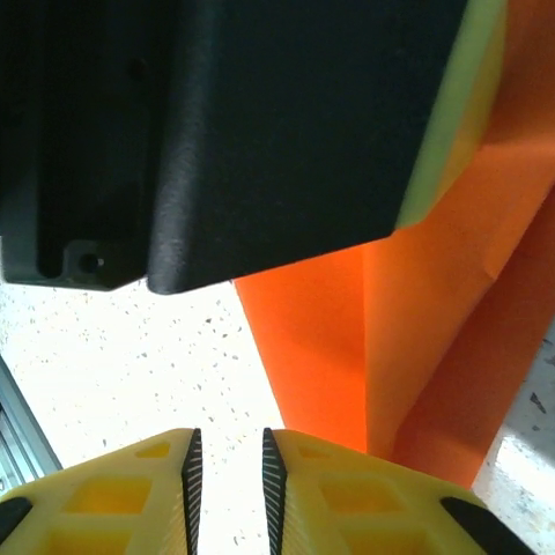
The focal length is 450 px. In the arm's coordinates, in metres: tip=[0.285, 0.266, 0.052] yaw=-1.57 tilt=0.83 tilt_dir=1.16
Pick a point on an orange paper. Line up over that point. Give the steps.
Orange paper: at (354, 347)
Spot straight below the gripper: (351, 387)
Gap right in the picture ~ 0.001 m
Gap up in the picture ~ 0.012 m
Picture right, in the arm's axes = (cos(yaw), sin(yaw)) = (cos(-1.57), sin(-1.57)) = (0.001, -1.000)
Picture up, in the arm's axes = (-sin(yaw), cos(yaw)) = (1.000, 0.001)
Move = gap right * picture right + gap up * picture up = 0.001 * (0.001, -1.000) + 0.012 * (1.000, 0.001) = (0.012, -0.001) m
Target = tip + move = (0.285, 0.266) + (0.012, -0.001) = (0.297, 0.265) m
Distance to move = sqrt(0.012**2 + (-0.001)**2) = 0.012 m
Lined up before the move (within 0.02 m)? 0.012 < 0.02, so yes
